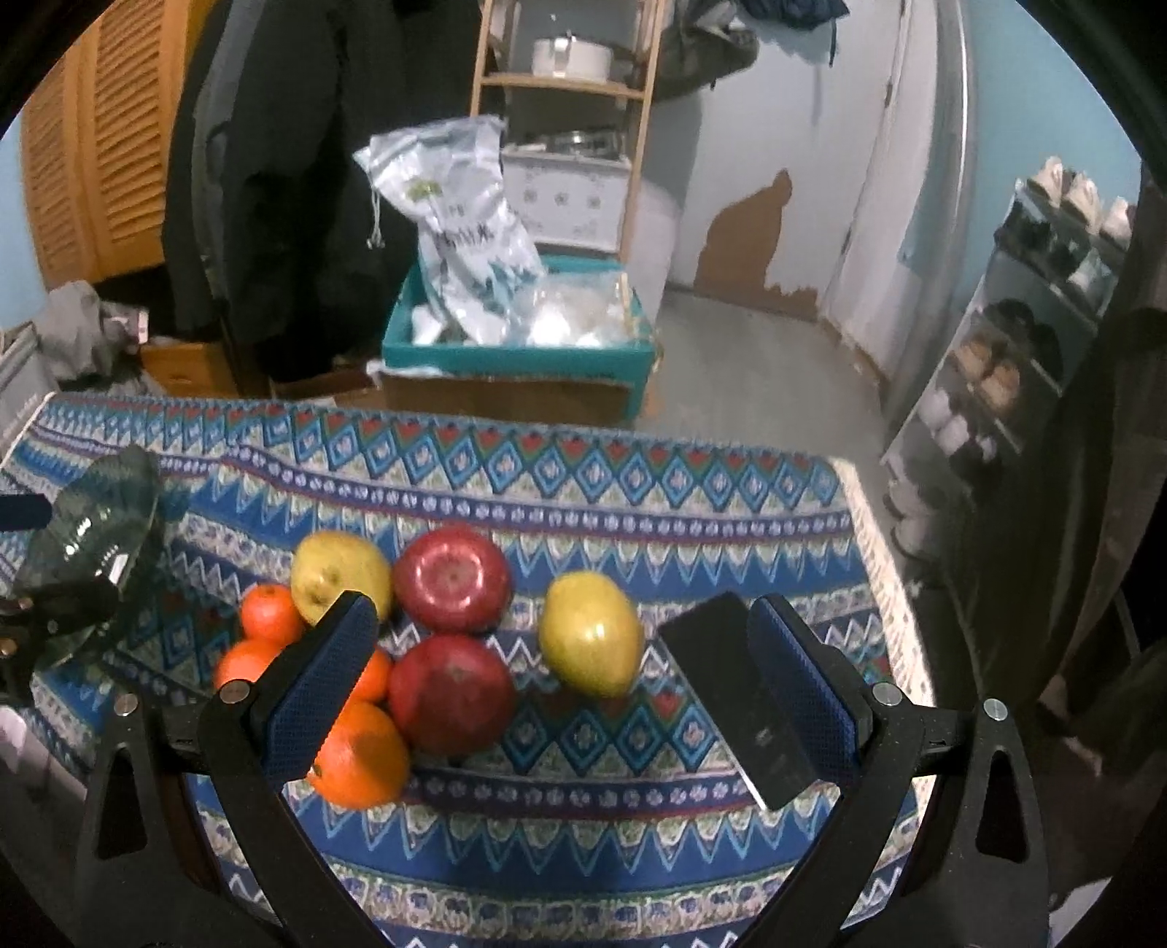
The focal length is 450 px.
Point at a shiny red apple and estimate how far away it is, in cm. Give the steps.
Location: (451, 577)
Edge pixels: (392, 579), (510, 579)
Apparent span = 510 - 392 = 118 px
True span ≈ 7.1 cm
Depth = focal length * true span / apparent span = 450 * 7.1 / 118 = 27.1 cm
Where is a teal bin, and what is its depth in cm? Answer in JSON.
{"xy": [621, 363], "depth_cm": 56.4}
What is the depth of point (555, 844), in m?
0.186
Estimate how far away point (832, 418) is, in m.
1.167
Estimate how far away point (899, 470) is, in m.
0.986
